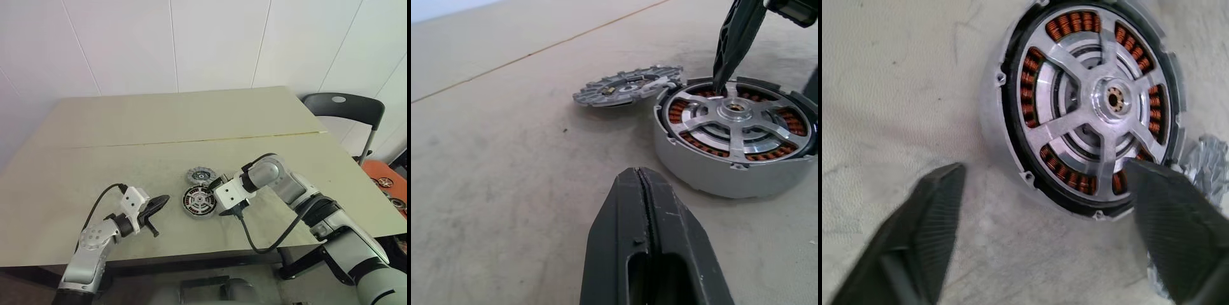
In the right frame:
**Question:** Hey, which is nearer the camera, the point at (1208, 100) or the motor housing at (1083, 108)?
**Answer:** The motor housing at (1083, 108) sits closer.

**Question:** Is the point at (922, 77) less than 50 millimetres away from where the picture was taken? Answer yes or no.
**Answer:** No

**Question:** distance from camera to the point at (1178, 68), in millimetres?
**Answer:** That's 132 millimetres.

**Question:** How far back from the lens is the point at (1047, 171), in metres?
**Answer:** About 0.100 metres.

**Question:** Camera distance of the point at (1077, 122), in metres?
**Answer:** About 0.102 metres from the camera.

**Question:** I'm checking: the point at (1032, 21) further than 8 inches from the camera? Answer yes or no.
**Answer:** No

